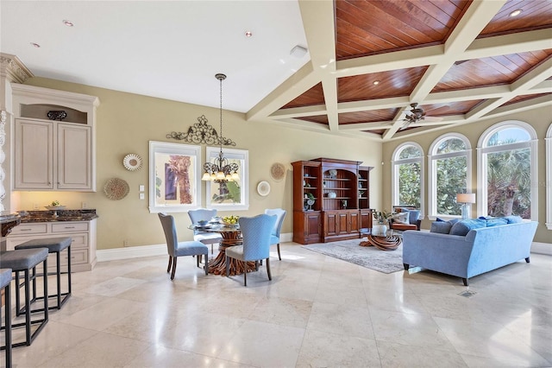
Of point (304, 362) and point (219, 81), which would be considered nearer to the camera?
point (304, 362)

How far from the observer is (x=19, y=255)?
7.14 feet

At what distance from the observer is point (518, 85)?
4371mm

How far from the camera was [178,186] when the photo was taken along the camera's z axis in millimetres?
5480

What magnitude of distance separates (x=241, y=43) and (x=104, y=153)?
133 inches

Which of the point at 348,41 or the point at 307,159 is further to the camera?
the point at 307,159

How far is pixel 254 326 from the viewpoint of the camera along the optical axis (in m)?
2.43

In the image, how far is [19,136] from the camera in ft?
13.0

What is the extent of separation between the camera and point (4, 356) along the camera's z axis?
6.59 ft

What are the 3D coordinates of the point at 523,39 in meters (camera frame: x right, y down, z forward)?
(2.96, -1.73, 3.04)

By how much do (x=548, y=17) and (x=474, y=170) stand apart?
4284 millimetres

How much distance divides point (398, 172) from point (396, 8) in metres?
6.46

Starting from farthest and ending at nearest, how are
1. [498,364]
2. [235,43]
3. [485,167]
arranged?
[485,167] > [235,43] > [498,364]

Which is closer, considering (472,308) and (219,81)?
(472,308)

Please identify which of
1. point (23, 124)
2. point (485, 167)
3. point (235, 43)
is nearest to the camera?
point (235, 43)

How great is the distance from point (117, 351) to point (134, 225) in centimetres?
335

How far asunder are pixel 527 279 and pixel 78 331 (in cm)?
570

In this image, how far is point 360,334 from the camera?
2.29m

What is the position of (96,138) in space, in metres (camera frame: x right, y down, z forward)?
(-3.34, -0.84, 4.71)

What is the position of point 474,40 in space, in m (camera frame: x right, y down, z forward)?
(2.49, -1.80, 3.17)

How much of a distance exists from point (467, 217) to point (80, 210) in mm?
8504

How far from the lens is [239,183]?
20.1 ft

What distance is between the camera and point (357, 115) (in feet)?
20.9
